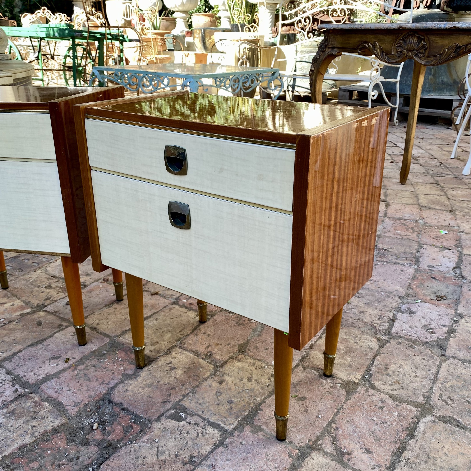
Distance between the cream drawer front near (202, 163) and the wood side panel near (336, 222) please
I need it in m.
I'd say 0.26 m.

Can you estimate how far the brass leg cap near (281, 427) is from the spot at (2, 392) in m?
Roughly 0.61 m.

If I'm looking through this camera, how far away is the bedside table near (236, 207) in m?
1.24 m.

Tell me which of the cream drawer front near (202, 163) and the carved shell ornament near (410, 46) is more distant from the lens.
The carved shell ornament, I'd say.

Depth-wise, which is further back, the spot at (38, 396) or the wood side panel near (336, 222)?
It's the spot at (38, 396).

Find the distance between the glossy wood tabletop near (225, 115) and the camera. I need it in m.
That's 1.32 m.

